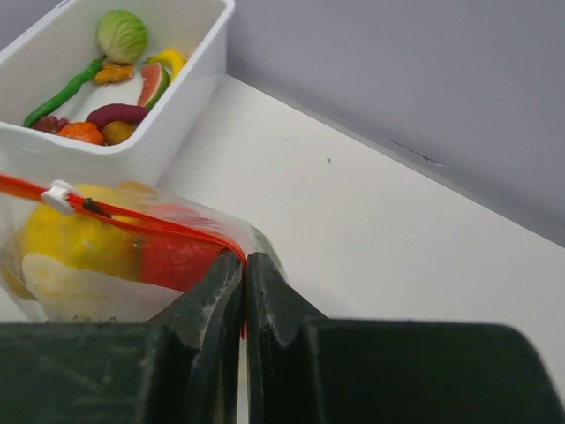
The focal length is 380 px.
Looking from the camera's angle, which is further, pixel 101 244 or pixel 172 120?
pixel 172 120

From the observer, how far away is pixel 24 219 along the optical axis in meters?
0.178

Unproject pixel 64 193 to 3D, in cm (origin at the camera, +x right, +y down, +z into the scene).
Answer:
(-9.8, -0.8, 16.3)

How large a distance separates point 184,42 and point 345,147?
401mm

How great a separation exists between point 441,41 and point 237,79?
396 millimetres

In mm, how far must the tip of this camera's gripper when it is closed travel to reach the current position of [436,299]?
439

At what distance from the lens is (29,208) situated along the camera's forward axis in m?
0.176

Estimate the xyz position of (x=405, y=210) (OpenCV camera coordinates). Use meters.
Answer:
(0.187, -0.002, 0.600)

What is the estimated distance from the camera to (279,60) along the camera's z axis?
0.730 metres

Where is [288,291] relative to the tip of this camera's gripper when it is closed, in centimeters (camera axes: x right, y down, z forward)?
(1.6, 0.3, -4.8)

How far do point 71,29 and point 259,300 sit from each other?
0.787 metres

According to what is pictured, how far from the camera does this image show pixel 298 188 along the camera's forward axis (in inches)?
24.30

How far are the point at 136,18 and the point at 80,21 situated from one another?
105mm

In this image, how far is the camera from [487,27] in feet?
1.580

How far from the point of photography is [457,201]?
61.3cm

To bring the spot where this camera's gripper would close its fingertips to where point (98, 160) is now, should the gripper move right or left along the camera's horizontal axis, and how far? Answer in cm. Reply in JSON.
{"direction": "left", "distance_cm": 22.9}

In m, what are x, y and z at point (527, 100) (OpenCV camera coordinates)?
(0.312, -0.143, 0.509)

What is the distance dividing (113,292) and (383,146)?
58.3 centimetres

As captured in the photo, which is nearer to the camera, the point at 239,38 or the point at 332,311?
the point at 332,311

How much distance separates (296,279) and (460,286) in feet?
0.722

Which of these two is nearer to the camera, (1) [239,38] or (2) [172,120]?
(2) [172,120]

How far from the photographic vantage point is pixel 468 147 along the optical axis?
609 millimetres

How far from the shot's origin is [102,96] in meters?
0.730

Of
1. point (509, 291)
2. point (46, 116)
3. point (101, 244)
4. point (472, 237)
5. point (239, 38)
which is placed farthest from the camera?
point (239, 38)

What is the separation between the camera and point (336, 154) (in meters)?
0.664

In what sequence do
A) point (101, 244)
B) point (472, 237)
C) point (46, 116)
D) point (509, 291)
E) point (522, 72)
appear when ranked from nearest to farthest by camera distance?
point (101, 244) → point (522, 72) → point (509, 291) → point (472, 237) → point (46, 116)

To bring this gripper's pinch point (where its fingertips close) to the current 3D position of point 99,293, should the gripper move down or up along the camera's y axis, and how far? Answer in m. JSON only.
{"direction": "down", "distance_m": 0.024}
